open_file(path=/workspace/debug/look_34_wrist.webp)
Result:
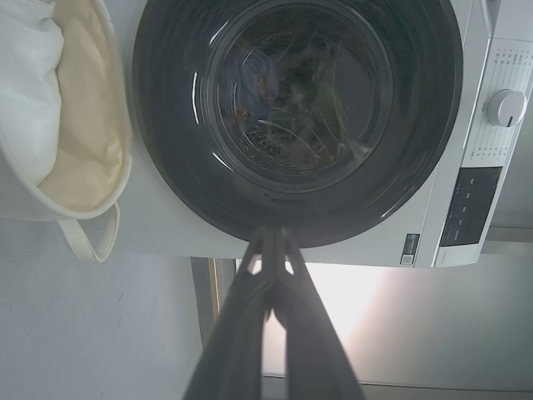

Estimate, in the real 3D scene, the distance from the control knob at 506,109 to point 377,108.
around 185 mm
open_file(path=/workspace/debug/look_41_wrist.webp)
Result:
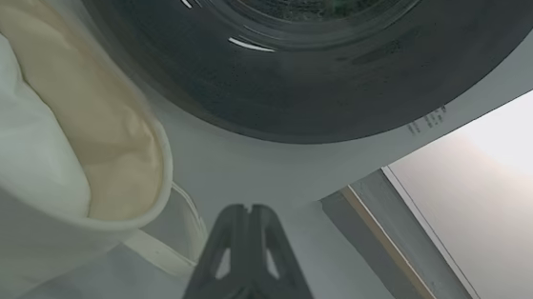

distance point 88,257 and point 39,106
around 209 mm
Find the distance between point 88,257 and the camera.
around 450 mm
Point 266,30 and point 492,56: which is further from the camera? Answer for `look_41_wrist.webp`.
point 266,30
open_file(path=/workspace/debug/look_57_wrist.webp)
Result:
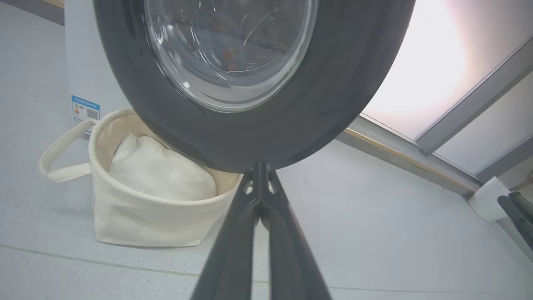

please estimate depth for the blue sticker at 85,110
around 515 mm
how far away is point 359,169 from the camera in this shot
around 1242 mm
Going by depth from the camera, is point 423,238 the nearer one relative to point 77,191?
no
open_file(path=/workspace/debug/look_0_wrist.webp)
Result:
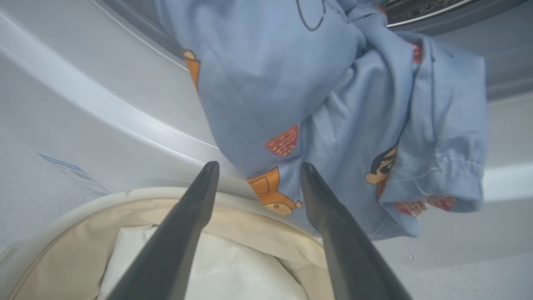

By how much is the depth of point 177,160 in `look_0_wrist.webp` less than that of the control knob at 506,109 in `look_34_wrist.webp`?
233 mm
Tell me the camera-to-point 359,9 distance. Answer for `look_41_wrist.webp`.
around 504 mm
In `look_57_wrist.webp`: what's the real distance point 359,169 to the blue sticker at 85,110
around 1289 mm
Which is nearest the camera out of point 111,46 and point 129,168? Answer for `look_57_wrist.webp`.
point 111,46
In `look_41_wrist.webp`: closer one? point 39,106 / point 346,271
point 39,106
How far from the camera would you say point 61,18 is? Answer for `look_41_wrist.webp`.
around 521 mm
